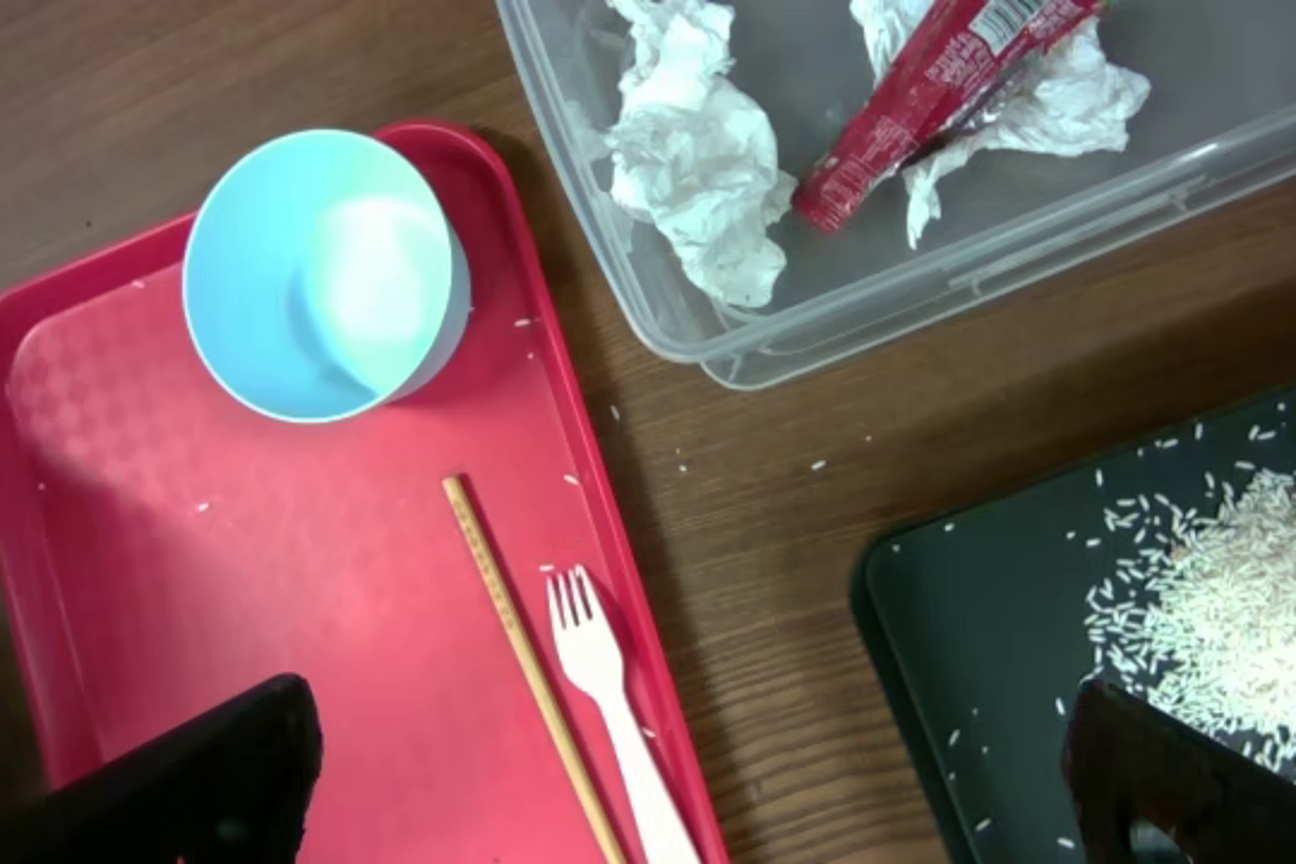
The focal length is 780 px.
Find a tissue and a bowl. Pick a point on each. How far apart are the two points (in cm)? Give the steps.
Tissue: at (702, 183), depth ≈ 29.3 cm
Bowl: at (327, 267), depth ≈ 35.7 cm
Gap in the image plane ≈ 17.3 cm
Depth gap = 35.7 - 29.3 = 6.4 cm
Distance = √(gap in the image plane² + depth gap²) = √(17.3² + 6.4²) = 18.4 cm
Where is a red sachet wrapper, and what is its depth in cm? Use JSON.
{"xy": [978, 34], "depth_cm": 29.0}
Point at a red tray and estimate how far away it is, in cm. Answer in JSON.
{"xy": [231, 550], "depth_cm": 36.4}
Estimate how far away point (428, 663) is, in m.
0.347
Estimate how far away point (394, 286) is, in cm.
35.4
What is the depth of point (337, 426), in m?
0.358
